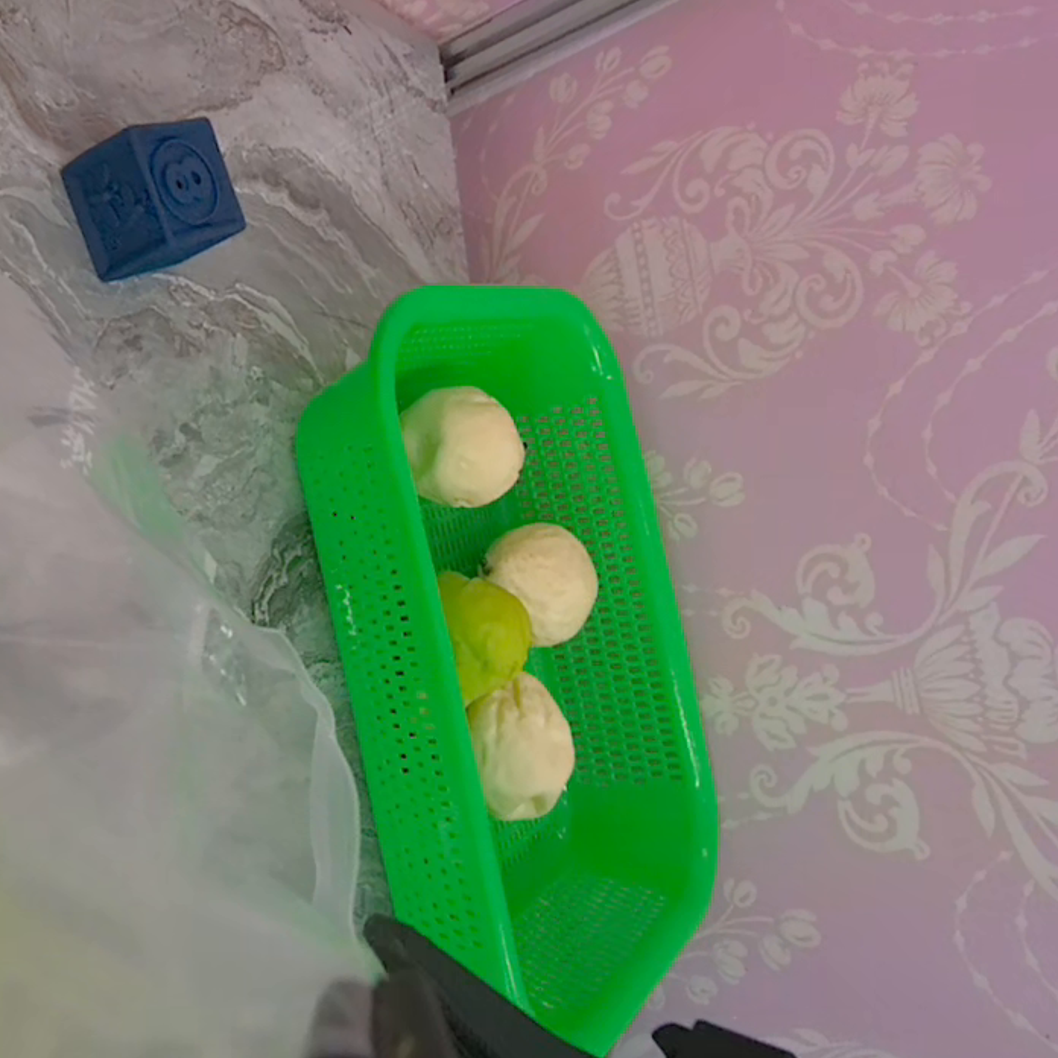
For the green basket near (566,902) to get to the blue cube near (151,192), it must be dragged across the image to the left.
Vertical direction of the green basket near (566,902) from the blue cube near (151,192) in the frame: down
